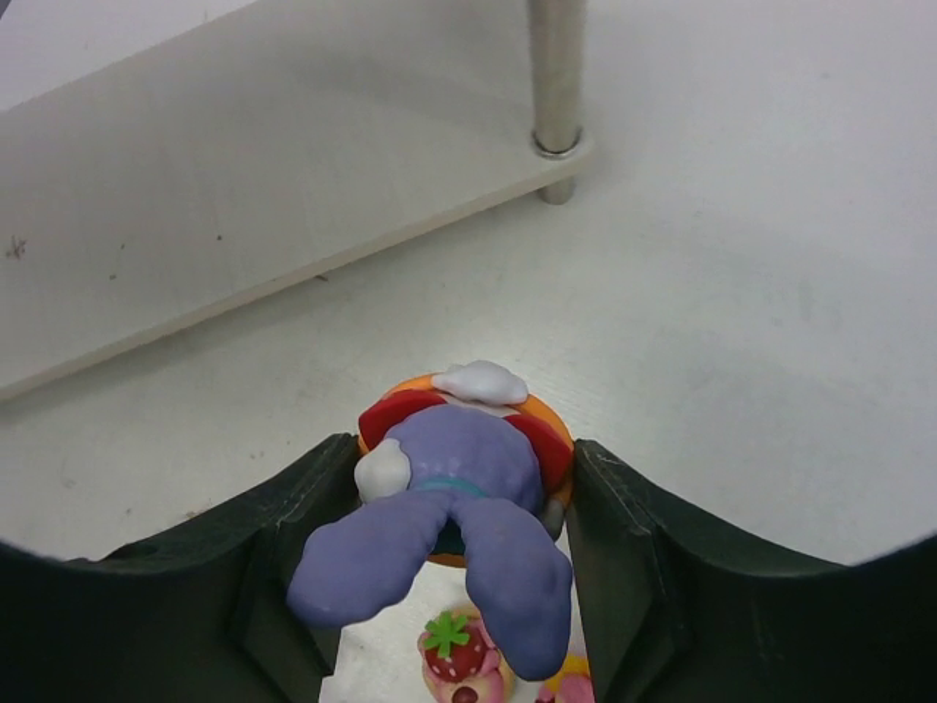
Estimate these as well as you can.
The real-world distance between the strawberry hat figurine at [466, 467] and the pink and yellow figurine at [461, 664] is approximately 238 mm.
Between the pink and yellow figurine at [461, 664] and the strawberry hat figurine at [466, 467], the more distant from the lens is the pink and yellow figurine.
